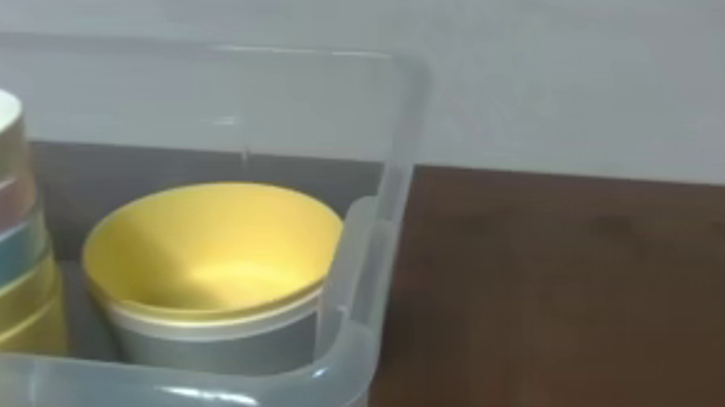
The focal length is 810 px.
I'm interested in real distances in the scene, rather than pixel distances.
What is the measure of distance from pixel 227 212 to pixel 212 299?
44 mm

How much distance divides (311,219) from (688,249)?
0.261m

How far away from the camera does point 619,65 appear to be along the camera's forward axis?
556 millimetres

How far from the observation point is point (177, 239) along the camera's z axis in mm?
399

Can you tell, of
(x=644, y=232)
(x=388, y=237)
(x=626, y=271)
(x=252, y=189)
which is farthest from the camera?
(x=644, y=232)

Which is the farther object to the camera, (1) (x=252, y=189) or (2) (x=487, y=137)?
(2) (x=487, y=137)

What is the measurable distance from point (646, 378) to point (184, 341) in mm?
224

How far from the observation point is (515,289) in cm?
46.2

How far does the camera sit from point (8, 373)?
0.564 ft

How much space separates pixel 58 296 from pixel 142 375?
0.414 ft

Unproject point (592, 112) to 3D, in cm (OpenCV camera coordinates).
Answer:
(16.4, -6.4, 57.6)

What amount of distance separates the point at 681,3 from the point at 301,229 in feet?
1.023

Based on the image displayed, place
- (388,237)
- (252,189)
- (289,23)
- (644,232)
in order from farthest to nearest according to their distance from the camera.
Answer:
(289,23)
(644,232)
(252,189)
(388,237)

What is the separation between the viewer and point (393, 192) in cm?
25.4

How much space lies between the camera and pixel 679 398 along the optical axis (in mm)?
374

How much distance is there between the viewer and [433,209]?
55.2 cm

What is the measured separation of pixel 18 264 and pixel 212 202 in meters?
0.152

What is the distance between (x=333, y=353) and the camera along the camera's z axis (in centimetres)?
18.1

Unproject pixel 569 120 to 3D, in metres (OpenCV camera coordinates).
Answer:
(0.149, -0.059, 0.581)

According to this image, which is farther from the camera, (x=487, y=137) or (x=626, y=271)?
(x=487, y=137)

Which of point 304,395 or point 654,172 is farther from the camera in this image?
point 654,172

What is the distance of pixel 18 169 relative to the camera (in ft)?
0.819

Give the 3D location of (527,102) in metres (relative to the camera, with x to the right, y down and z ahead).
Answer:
(0.118, -0.071, 0.579)
